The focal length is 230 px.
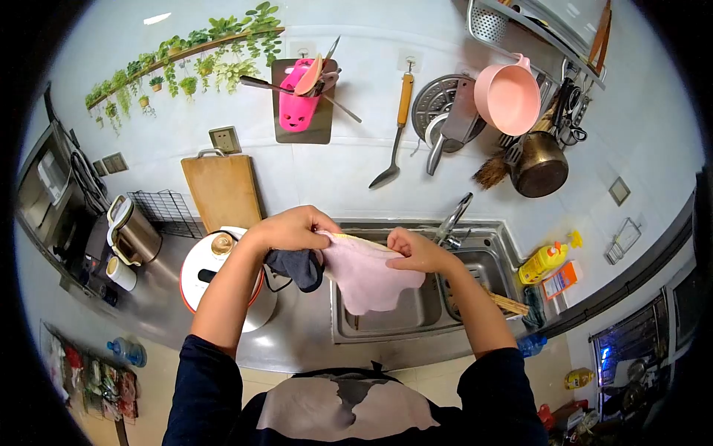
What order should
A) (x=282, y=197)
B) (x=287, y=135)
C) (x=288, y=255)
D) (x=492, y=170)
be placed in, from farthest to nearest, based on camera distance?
(x=282, y=197)
(x=492, y=170)
(x=287, y=135)
(x=288, y=255)

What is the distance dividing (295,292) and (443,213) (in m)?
0.623

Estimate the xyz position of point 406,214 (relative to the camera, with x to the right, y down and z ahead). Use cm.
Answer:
(16.1, -3.8, 84.1)

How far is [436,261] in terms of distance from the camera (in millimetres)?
394

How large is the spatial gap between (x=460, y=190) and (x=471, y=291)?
19.86 inches

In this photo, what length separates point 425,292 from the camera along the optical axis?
2.929 ft

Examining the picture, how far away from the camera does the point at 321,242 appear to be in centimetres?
33.0

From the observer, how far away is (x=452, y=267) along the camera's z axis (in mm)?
385

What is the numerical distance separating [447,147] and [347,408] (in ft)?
1.966

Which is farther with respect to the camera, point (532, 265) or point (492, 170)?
point (532, 265)

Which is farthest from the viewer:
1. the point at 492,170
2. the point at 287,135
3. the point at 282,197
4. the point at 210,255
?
the point at 282,197

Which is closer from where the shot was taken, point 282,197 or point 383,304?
point 383,304

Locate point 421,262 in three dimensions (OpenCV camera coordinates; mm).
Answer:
(106, 68, 401)

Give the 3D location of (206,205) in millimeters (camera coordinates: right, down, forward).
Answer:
(-521, -63, 630)

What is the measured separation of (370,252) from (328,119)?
1.154 ft

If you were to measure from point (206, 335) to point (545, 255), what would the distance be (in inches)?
40.08

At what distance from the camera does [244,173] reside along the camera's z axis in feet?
1.873

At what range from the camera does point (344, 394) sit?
0.878 feet

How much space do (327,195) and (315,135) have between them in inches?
8.80

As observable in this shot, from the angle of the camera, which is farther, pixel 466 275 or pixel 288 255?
pixel 466 275

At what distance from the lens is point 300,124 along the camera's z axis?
460 millimetres

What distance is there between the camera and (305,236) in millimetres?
317

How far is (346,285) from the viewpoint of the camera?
1.468ft
